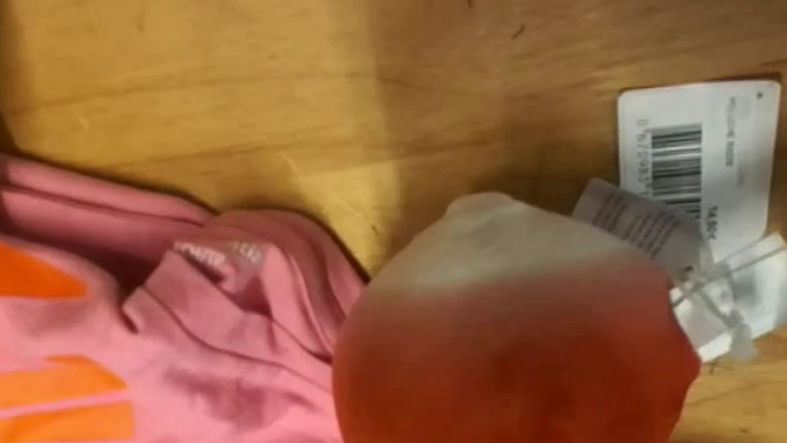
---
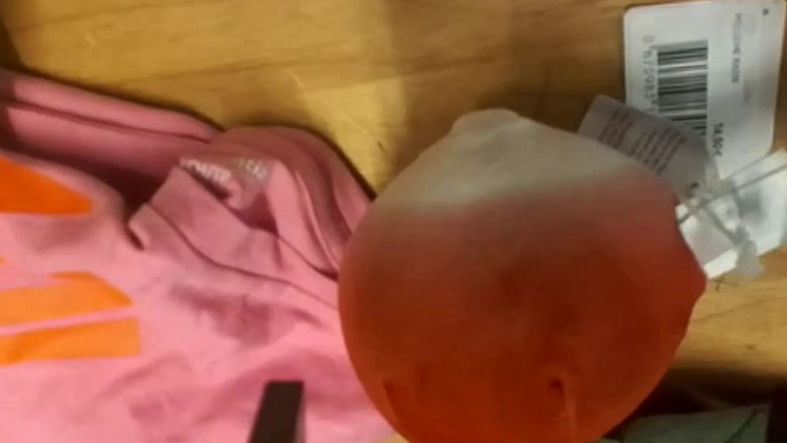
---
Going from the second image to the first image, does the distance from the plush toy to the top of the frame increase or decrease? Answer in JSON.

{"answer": "increase"}

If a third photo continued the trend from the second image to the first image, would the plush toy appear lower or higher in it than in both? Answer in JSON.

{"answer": "lower"}

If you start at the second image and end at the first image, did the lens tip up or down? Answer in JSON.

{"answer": "up"}

